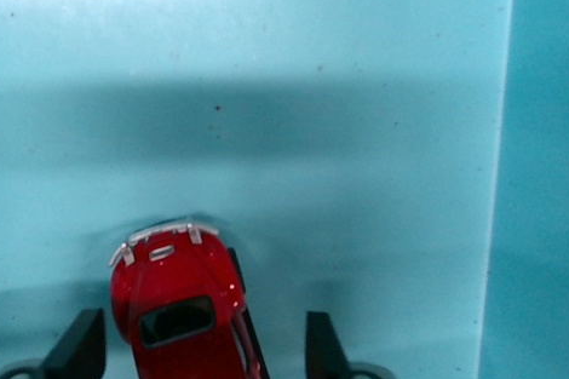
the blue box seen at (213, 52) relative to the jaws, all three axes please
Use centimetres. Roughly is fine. 0 centimeters right, 10 centimeters up and 1 centimeter forward
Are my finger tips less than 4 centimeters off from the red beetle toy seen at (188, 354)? Yes
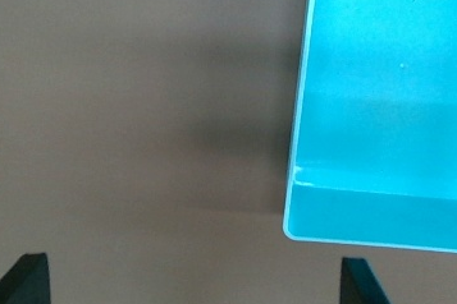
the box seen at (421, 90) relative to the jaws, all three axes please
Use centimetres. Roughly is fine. 22 centimeters right, 2 centimeters up and 37 centimeters forward
